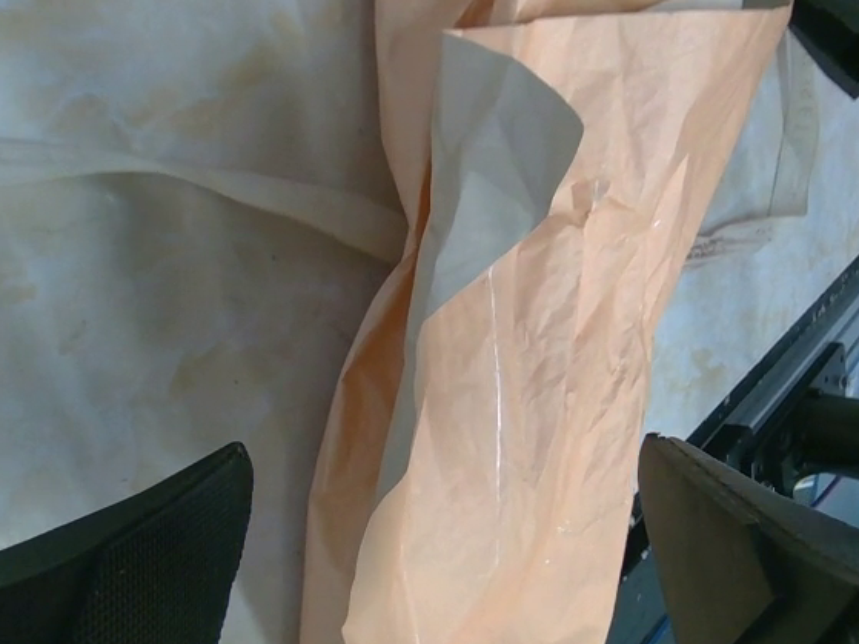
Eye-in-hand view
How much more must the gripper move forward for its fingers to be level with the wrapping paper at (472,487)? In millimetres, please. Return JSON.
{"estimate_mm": 16}

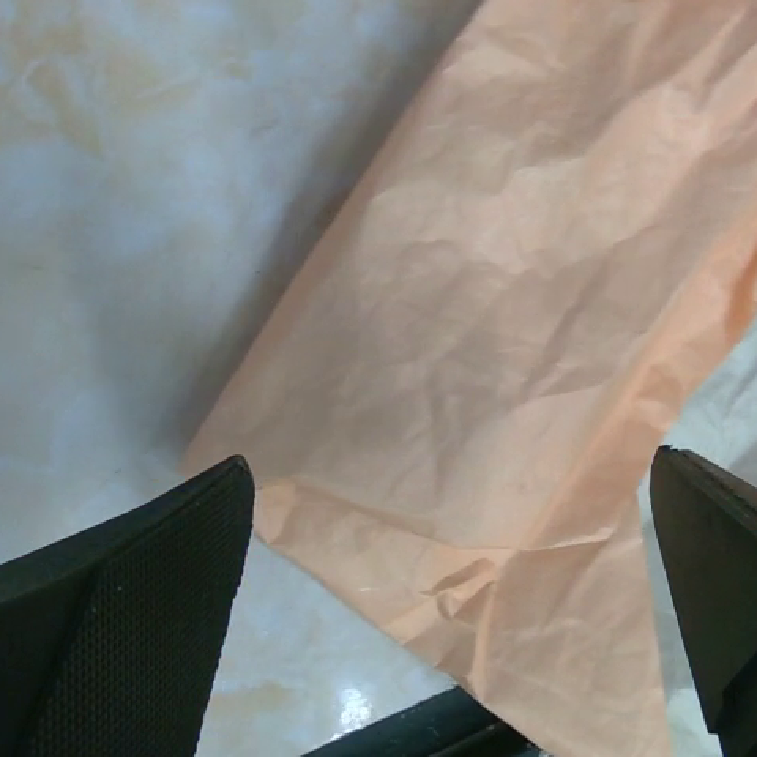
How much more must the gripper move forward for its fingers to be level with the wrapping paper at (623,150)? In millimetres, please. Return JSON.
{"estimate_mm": 115}

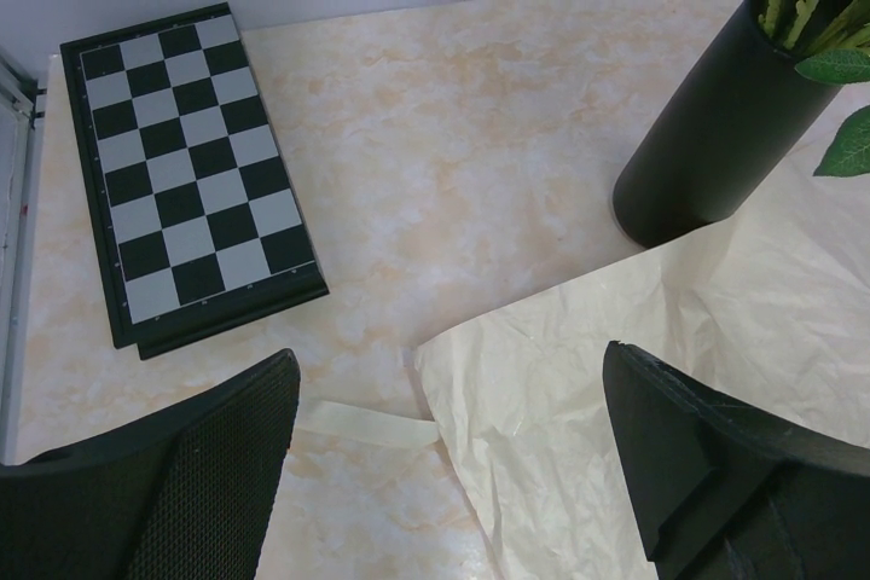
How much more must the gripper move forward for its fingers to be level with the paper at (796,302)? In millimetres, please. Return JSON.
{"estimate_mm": 202}

